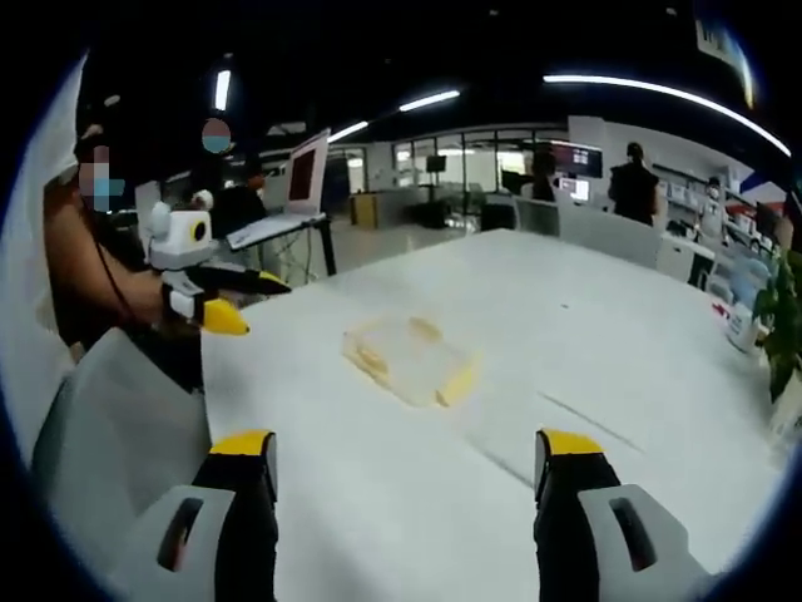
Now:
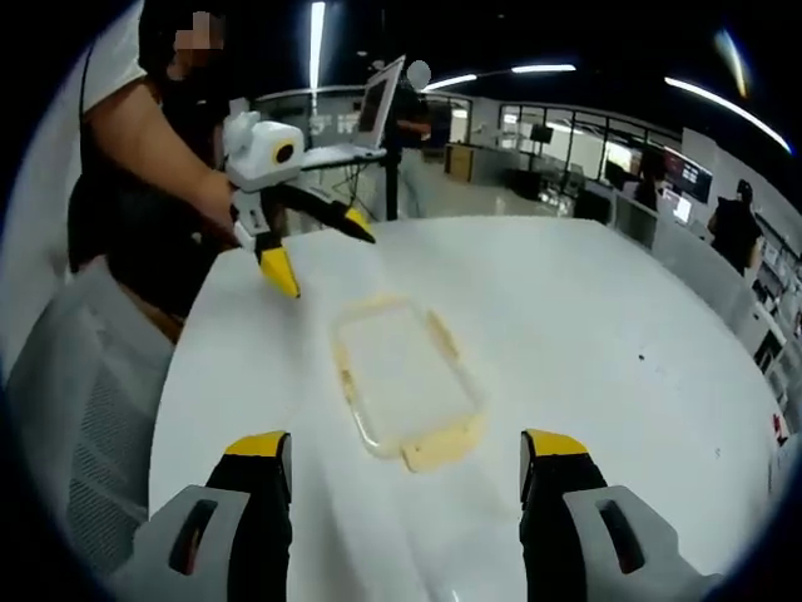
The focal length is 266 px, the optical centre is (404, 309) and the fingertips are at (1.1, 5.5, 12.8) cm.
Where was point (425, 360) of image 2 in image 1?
[420, 346]
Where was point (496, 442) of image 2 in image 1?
[490, 376]
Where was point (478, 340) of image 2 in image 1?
[452, 326]
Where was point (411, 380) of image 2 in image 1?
[416, 360]
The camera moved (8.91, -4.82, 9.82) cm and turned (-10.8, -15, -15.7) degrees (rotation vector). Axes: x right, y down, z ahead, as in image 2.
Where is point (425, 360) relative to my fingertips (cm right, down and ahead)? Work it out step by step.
In image 1: (420, 346)
Lens distortion: small
Without the rotation = (420, 346) rotated by (10.8, 15, 15.7) degrees = (487, 309)
Shift in x = 487 - 425 = 62 px
Pixels from centre = 487 - 404 = 83 px
Depth = (focal length · move right - pixels from centre · move ahead) / shift = (266 · 8.91 - 83 · 9.82) / 62 = (2370.06 - 815.06) / 62 = 1555 / 62 = 25.1 cm
Right of the camera = (x - centre x) · depth / focal length = (425 - 404) · 25.1 / 266 = 2.0 cm
Down from the camera = (y - centre y) · depth / focal length = (360 - 309) · 25.1 / 266 = 4.8 cm
Offset = (right, down, depth) - fingertips = (2.0, 4.8, 25.1) - (1.1, 5.5, 12.8) = (0.9, -0.7, 12.3) cm
Between the fingers? no
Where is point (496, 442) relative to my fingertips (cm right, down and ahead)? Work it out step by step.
In image 1: (490, 376)
Lens distortion: too large to triangulate
Depth ≈ 18.9 cm
Right of the camera ≈ 7.6 cm
Down from the camera ≈ 10.9 cm
Offset = (right, down, depth) - fingertips = (7.6, 10.9, 18.9) - (1.1, 5.5, 12.8) = (6.5, 5.4, 6.1) cm
Between the fingers? no
